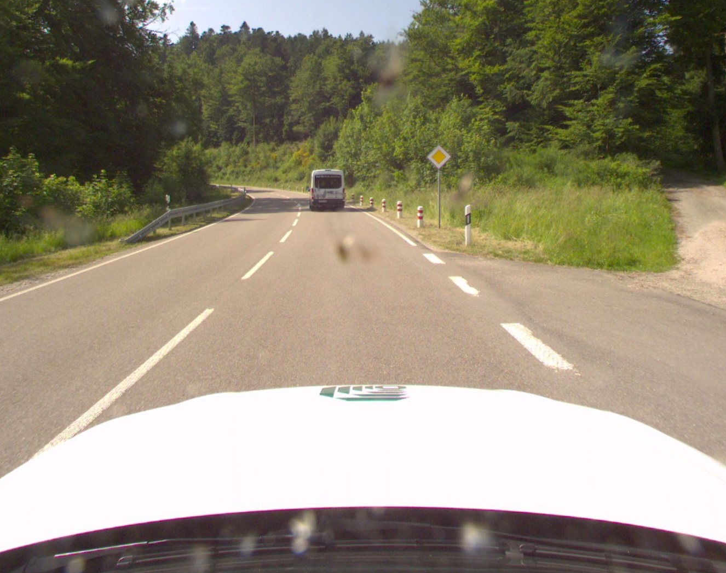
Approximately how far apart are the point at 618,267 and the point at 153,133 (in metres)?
45.1

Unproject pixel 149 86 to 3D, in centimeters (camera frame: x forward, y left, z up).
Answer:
(5146, 2204, 2011)

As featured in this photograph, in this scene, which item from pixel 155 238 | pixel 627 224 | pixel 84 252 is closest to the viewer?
pixel 84 252

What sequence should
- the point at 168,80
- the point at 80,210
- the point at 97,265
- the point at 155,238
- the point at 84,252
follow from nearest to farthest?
the point at 97,265
the point at 84,252
the point at 155,238
the point at 80,210
the point at 168,80

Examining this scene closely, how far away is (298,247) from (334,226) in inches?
247

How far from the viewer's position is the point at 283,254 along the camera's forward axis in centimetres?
1207

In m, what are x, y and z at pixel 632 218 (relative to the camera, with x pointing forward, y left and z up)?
(16.44, -8.32, 2.13)

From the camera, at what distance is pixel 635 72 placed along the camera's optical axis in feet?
106

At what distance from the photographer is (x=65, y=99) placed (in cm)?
3488

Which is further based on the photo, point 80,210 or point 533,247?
point 80,210

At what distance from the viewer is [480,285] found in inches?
317

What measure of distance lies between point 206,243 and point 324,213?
45.7ft

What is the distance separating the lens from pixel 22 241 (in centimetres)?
1412

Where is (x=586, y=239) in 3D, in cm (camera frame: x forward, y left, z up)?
(1228, -511, 110)

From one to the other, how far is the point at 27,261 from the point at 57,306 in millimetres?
5405

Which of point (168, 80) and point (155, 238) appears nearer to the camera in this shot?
point (155, 238)

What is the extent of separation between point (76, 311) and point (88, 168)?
38996mm

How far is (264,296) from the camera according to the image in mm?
7645

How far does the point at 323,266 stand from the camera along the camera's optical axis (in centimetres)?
1026

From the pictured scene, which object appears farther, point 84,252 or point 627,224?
point 627,224

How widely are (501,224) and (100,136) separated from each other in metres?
34.6

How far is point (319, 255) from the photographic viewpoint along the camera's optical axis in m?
11.8

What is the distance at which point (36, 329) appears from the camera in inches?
248
